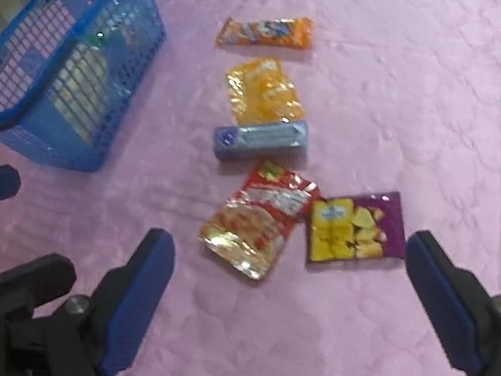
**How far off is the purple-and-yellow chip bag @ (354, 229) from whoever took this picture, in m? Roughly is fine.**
0.24 meters or so.

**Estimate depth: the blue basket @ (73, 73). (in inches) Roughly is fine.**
It's 10 inches away.

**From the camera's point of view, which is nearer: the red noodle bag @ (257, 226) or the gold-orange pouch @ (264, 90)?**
The closer one is the red noodle bag.

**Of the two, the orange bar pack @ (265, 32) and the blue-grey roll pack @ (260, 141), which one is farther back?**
The orange bar pack is the more distant one.

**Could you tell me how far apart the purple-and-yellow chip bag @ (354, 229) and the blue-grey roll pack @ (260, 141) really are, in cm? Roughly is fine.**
About 10 centimeters.

